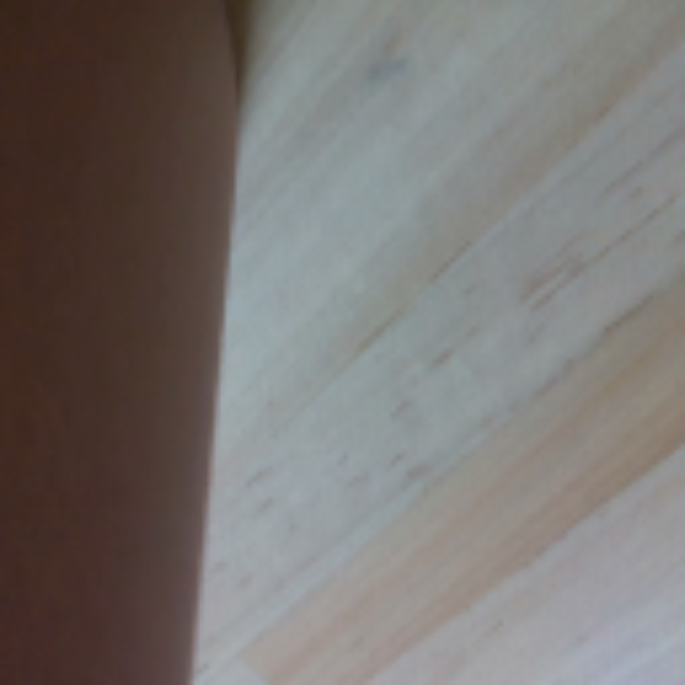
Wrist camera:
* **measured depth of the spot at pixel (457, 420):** 143 millimeters
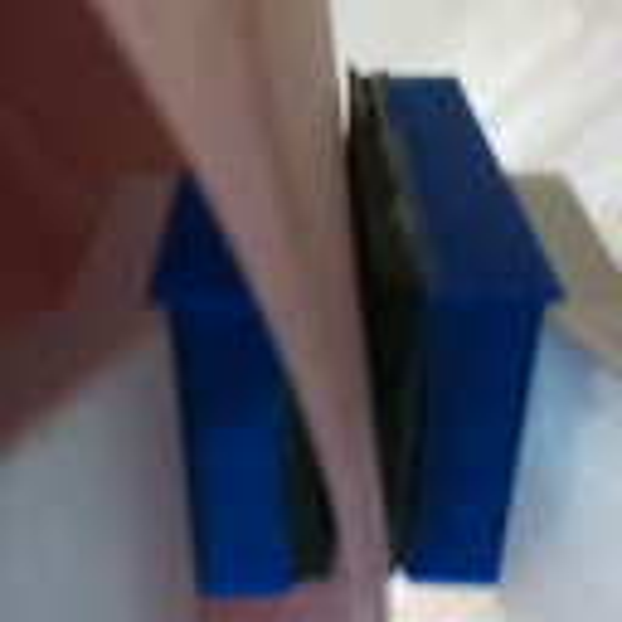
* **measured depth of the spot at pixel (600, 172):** 322 millimeters
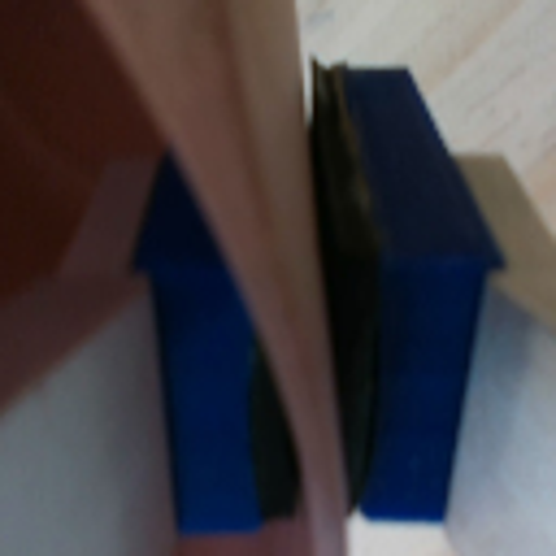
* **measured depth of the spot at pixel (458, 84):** 142 millimeters
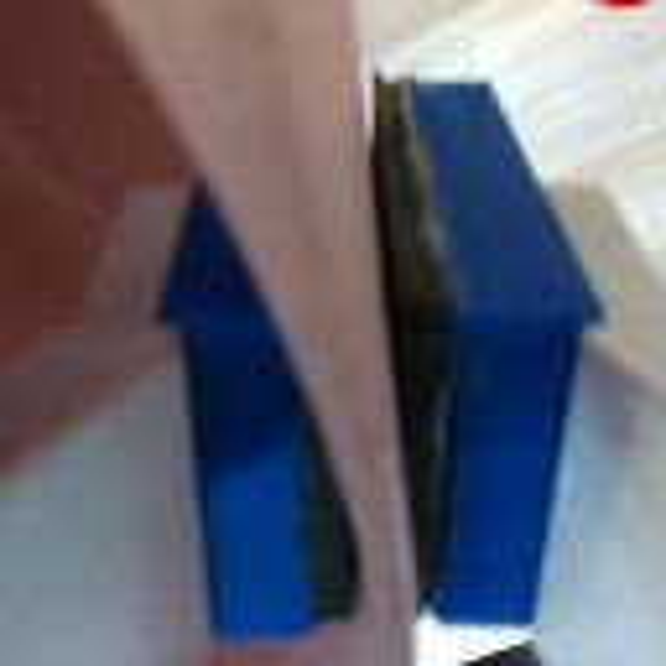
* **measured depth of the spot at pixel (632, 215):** 440 millimeters
